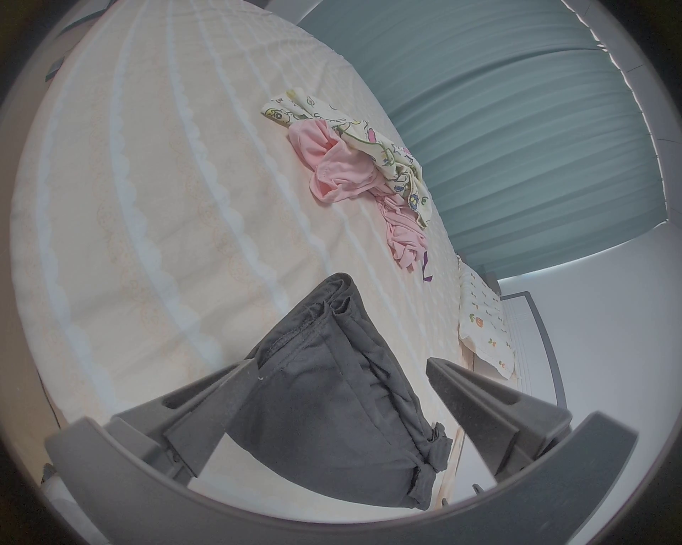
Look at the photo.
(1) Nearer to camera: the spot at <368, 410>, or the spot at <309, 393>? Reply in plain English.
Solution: Comparing the spot at <368, 410> and the spot at <309, 393>, the smaller distance from the camera belongs to the spot at <309, 393>.
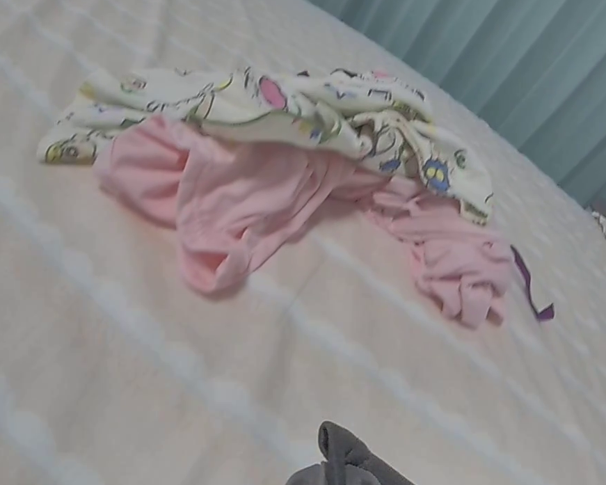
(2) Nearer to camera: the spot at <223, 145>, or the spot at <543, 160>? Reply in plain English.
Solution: Comparing the spot at <223, 145> and the spot at <543, 160>, the smaller distance from the camera belongs to the spot at <223, 145>.
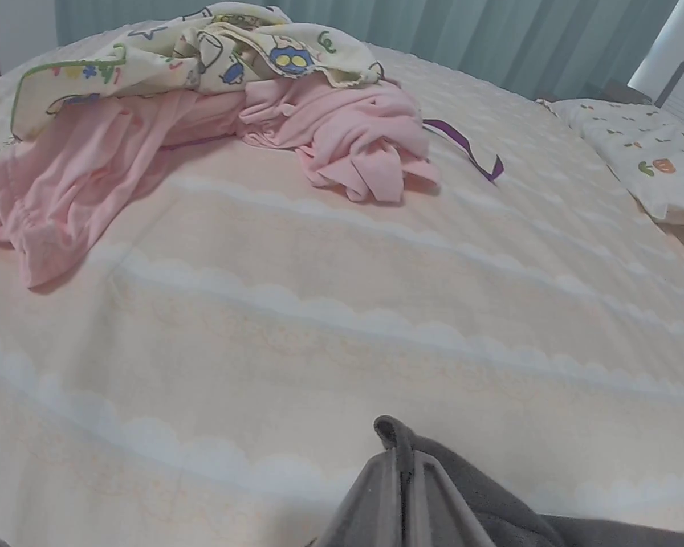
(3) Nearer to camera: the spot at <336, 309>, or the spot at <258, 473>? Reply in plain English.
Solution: Comparing the spot at <336, 309> and the spot at <258, 473>, the smaller distance from the camera belongs to the spot at <258, 473>.
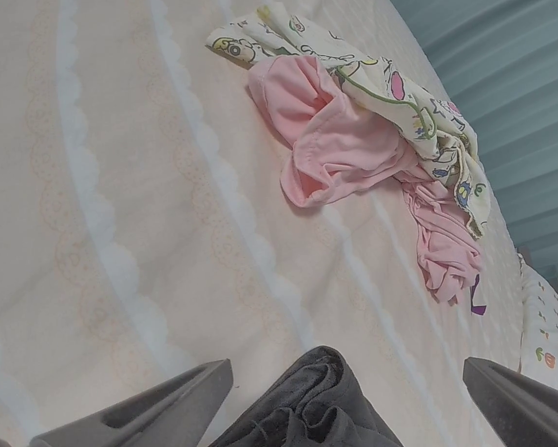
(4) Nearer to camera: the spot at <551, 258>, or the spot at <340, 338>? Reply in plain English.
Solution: Comparing the spot at <551, 258> and the spot at <340, 338>, the smaller distance from the camera belongs to the spot at <340, 338>.
